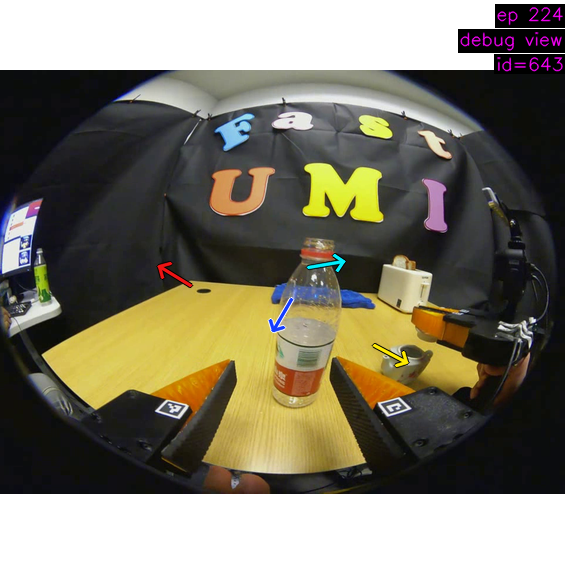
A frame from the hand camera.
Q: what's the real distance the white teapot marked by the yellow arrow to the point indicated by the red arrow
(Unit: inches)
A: approximately 37.1 in
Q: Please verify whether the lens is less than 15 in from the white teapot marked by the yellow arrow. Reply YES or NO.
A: YES
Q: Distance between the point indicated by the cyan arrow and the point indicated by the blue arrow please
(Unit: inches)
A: approximately 18.8 in
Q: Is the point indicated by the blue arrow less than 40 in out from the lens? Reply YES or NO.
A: YES
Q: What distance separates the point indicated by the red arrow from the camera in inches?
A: approximately 29.0 in
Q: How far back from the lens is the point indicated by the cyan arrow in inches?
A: approximately 28.3 in
